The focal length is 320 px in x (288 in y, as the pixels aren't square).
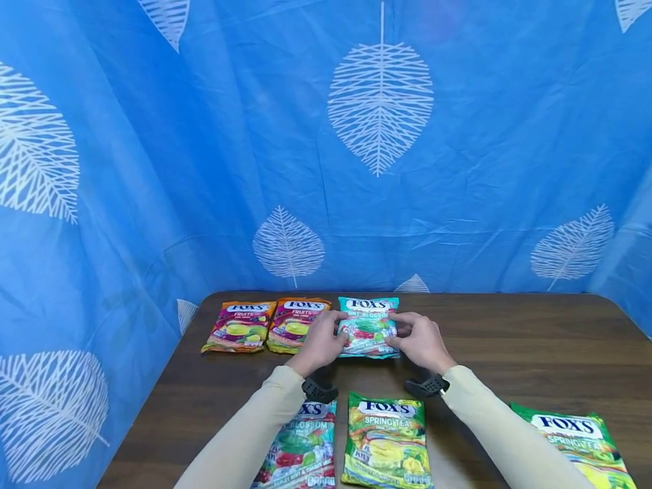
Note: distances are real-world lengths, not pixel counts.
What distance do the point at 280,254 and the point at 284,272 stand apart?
6.3cm

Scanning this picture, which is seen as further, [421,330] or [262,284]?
[262,284]

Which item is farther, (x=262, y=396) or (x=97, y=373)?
(x=97, y=373)

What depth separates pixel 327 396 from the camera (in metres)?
0.50

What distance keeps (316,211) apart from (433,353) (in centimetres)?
36.6

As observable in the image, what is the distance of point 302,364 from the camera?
0.51 m

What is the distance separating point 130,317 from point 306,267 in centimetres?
36.7

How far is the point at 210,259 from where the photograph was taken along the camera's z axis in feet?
2.51

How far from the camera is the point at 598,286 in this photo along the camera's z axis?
0.74 metres

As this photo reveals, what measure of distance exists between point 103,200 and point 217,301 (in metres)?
0.38

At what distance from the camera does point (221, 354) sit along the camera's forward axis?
2.205 ft

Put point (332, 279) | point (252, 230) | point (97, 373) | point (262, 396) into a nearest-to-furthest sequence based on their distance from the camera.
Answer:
1. point (262, 396)
2. point (97, 373)
3. point (252, 230)
4. point (332, 279)

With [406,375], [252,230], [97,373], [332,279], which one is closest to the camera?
[97,373]

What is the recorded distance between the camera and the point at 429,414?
1.763 feet

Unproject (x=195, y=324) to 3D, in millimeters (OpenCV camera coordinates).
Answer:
(-304, 209, 751)

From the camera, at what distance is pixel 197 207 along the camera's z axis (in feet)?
2.20

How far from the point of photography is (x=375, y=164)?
1.889 feet

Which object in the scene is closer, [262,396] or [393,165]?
[262,396]

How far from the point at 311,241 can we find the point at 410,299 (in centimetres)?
30.3

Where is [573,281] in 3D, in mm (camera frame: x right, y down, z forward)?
(586, 99, 741)

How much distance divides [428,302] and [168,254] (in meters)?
0.61

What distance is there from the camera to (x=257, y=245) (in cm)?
72.2

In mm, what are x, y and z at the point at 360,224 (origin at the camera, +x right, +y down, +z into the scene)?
(72, -47, 677)
